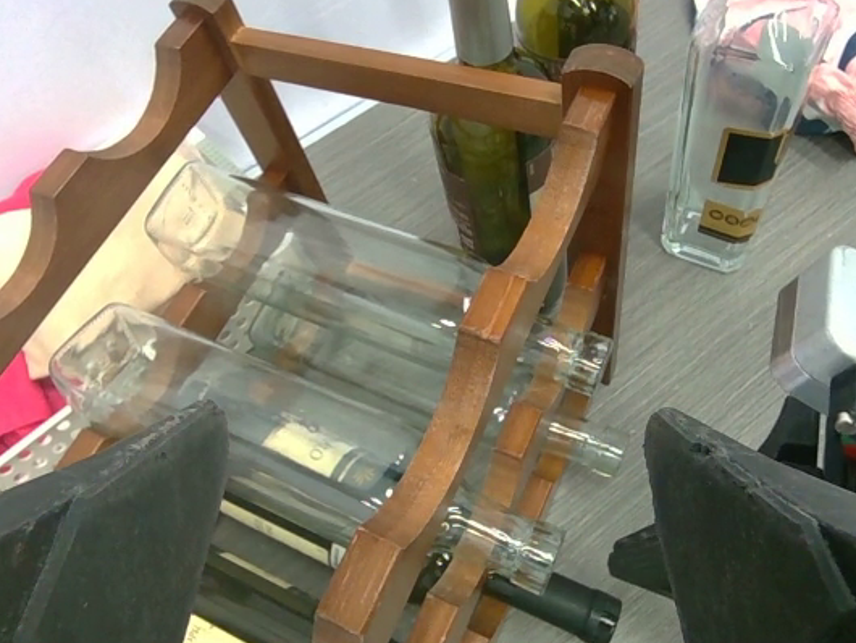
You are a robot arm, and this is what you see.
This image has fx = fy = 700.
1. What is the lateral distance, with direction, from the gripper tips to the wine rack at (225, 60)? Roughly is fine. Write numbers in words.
Left eleven centimetres
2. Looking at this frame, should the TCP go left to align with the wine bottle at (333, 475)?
Yes
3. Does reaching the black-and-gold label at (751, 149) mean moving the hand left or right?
Right
